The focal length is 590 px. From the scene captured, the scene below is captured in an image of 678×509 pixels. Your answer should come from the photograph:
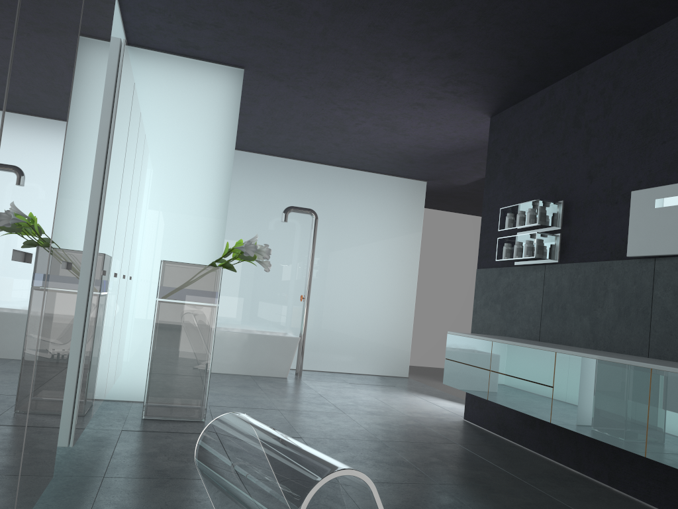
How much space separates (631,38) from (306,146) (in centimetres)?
560

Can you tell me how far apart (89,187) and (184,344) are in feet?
10.4

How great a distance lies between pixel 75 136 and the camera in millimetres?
2192

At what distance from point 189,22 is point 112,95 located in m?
2.82

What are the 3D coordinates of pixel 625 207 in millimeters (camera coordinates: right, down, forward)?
(2422, -509, 4964)

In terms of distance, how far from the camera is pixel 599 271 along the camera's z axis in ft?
16.9

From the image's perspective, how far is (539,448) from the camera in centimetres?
570

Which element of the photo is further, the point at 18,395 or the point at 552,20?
the point at 552,20

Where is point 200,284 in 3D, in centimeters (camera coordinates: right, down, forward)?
(-133, 17, 565)

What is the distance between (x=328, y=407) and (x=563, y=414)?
3.34m

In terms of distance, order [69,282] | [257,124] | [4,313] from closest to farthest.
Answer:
1. [4,313]
2. [69,282]
3. [257,124]

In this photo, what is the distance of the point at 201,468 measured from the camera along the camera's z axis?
5.78 ft

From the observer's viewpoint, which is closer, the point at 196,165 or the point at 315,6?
the point at 315,6

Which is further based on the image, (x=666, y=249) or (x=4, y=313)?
(x=666, y=249)

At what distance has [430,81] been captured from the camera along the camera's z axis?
6477 mm

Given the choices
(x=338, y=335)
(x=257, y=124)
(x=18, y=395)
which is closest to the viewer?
(x=18, y=395)

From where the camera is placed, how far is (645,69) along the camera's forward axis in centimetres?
493

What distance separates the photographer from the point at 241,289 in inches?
407

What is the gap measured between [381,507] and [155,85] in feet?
19.5

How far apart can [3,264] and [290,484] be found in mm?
906

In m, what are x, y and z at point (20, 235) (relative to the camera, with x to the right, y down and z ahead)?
(-0.87, -0.09, 1.61)

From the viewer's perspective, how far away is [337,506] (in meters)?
1.62

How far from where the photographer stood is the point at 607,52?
211 inches
